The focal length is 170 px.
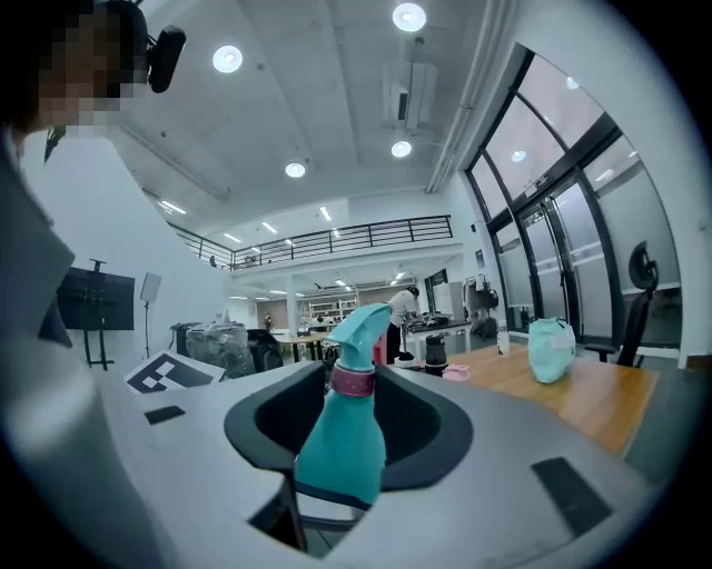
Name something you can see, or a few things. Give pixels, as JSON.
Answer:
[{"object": "bottle", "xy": [339, 439]}]

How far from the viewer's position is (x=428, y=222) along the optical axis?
14.793ft

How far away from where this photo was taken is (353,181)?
4.471m

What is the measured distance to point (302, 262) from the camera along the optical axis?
4645 mm
